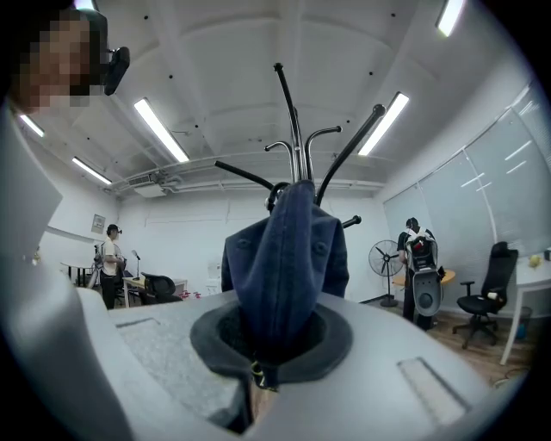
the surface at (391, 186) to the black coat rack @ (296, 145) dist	3.61 m
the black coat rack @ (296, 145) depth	0.26 m
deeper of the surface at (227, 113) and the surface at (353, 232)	the surface at (353, 232)
